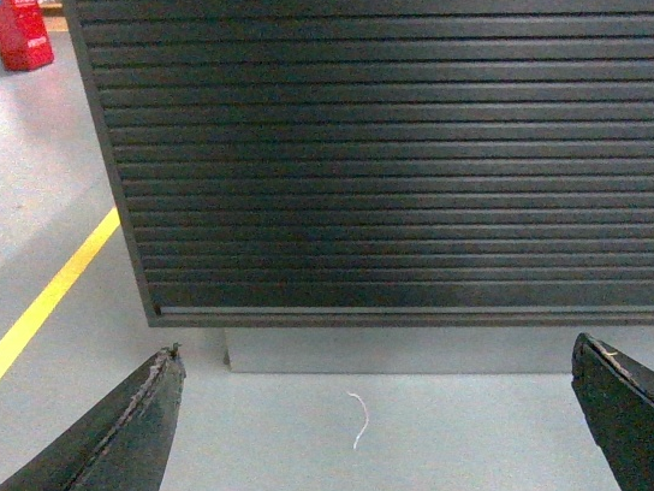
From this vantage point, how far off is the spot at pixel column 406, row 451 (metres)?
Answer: 0.689m
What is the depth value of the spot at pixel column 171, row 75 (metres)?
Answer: 0.531m
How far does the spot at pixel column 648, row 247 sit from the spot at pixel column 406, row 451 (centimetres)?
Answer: 43.0cm
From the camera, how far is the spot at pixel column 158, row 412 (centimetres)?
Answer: 8.8cm
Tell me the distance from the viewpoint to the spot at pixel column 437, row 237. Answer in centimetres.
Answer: 62.2cm
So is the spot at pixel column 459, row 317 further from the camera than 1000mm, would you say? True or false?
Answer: false
